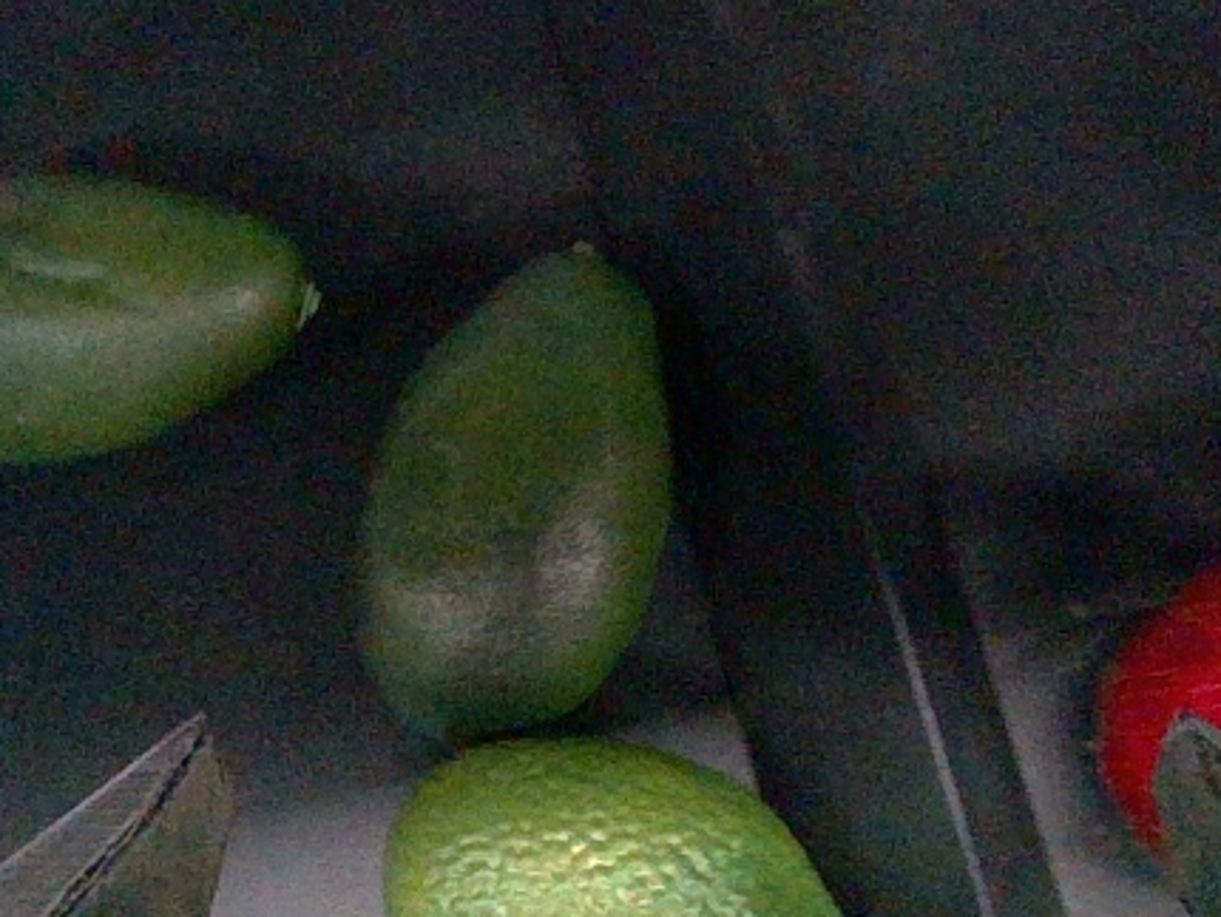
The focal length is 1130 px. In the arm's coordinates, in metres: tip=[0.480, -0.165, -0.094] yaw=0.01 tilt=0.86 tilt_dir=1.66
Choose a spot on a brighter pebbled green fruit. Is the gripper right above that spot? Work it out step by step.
Brighter pebbled green fruit: pixel (617, 907)
Where the gripper would land: (664, 809)
Error right in the image: about -0.007 m
Error up in the image: about -0.015 m
Image right, in the arm's axes = (cos(yaw), sin(yaw)) = (cos(0.01), sin(0.01)) = (1.000, 0.010)
Image up, in the arm's axes = (-sin(yaw), cos(yaw)) = (-0.010, 1.000)
Move = error right * image right + error up * image up = -0.007 * (1.000, 0.010) + (-0.015) * (-0.010, 1.000) = (-0.007, -0.015) m
New position = tip + move = (0.480, -0.165) + (-0.007, -0.015) = (0.473, -0.180) m
Length of the move = sqrt((-0.007)^2 + (-0.015)^2) = 0.017 m
Lined up (within 0.02 m)? 0.017 < 0.02, so yes
